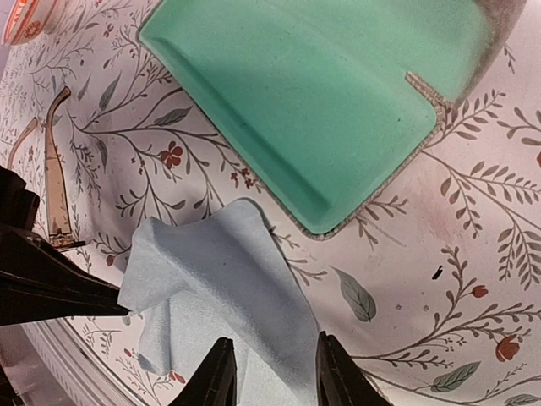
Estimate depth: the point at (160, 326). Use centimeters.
15.0 cm
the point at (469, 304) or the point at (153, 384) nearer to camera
The point at (469, 304)
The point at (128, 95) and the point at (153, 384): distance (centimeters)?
20.0 cm
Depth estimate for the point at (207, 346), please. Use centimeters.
14.1 cm
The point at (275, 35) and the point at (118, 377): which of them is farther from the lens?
The point at (118, 377)
